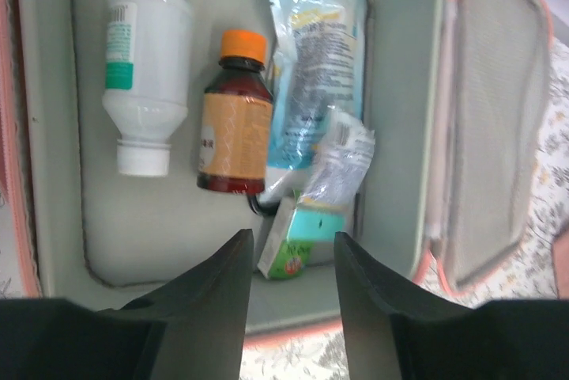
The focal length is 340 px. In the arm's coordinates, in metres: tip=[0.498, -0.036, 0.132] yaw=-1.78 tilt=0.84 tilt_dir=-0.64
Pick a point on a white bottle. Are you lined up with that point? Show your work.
White bottle: pixel (150, 25)
Spot straight below the gripper: (231, 200)
Gap right in the image ≈ -0.051 m
Gap up in the image ≈ 0.102 m
Image right, in the arm's axes = (cos(yaw), sin(yaw)) = (cos(-1.78), sin(-1.78)) = (-0.208, -0.978)
Image up, in the arm's axes = (-sin(yaw), cos(yaw)) = (0.978, -0.208)
Move = gap right × image right + gap up × image up = -0.051 × (-0.208, -0.978) + 0.102 × (0.978, -0.208) = (0.110, 0.029) m
Goal = tip + move = (0.498, -0.036) + (0.110, 0.029) = (0.608, -0.007) m
Distance to move = √(0.110² + 0.029²) = 0.114 m
Lined up (within 0.02 m)? 0.114 ≥ 0.02, so no
